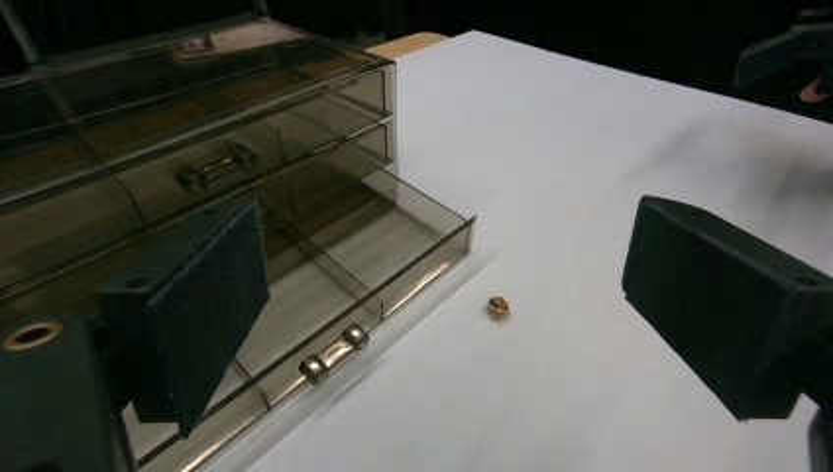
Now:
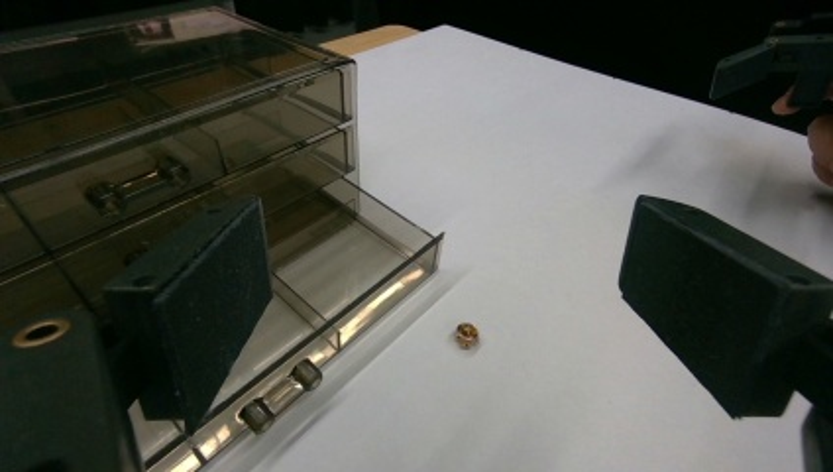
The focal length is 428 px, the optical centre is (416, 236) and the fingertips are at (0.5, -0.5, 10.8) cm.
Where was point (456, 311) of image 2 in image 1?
[489, 287]
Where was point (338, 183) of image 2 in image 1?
[377, 175]
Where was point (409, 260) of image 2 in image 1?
[441, 242]
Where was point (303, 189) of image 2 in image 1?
[343, 181]
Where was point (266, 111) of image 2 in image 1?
[311, 110]
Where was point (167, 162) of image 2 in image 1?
[239, 149]
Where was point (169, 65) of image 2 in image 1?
[231, 71]
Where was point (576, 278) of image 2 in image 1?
[602, 259]
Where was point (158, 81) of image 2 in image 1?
[223, 85]
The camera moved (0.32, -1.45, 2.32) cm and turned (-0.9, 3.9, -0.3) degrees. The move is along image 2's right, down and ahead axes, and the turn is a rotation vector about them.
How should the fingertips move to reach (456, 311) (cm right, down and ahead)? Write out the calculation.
In image 1: (489, 287)
Lens distortion: small
Corrected for the turn = (489, 287) rotated by (0.9, -3.9, 0.3) degrees = (459, 280)
Disparity in y = 280 − 311 = -31 px
Pixels from centre = 280 − 236 = 44 px
Depth = (focal length × move down − pixels from centre × move ahead) ÷ disparity = (428 × (-1.45) − 44 × 2.32) ÷ (-31) = (-620.6 − 102.08) ÷ (-31) = -722.68 ÷ (-31) = 23.3 cm
Right of the camera = (x − centre x) × depth ÷ focal length = (456 − 416) × 23.3 ÷ 428 = 2.2 cm
Down from the camera = (y − centre y) × depth ÷ focal length = (311 − 236) × 23.3 ÷ 428 = 4.1 cm
Offset = (right, down, depth) − fingertips = (2.2, 4.1, 23.3) − (0.5, -0.5, 10.8) = (1.7, 4.6, 12.5) cm
If I closed now, would that point be between the fingertips? no
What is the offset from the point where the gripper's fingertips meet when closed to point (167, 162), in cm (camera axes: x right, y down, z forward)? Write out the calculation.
In image 1: (239, 149)
Lens distortion: small
Corrected for the turn = (239, 149) rotated by (0.9, -3.9, 0.3) degrees = (204, 138)
Disparity in x = 204 − 167 = 37 px
Pixels from centre = 204 − 416 = -212 px
Depth = (focal length × move right − pixels from centre × move ahead) ÷ disparity = (428 × 0.32 − (-212) × 2.32) ÷ 37 = (136.96 − (-491.84)) ÷ 37 = 628.8 ÷ 37 = 17.0 cm
Right of the camera = (x − centre x) × depth ÷ focal length = (167 − 416) × 17.0 ÷ 428 = -9.9 cm
Down from the camera = (y − centre y) × depth ÷ focal length = (162 − 236) × 17.0 ÷ 428 = -2.9 cm
Offset = (right, down, depth) − fingertips = (-9.9, -2.9, 17.0) − (0.5, -0.5, 10.8) = (-10.4, -2.4, 6.2) cm
If I closed now, would that point be between the fingertips? no
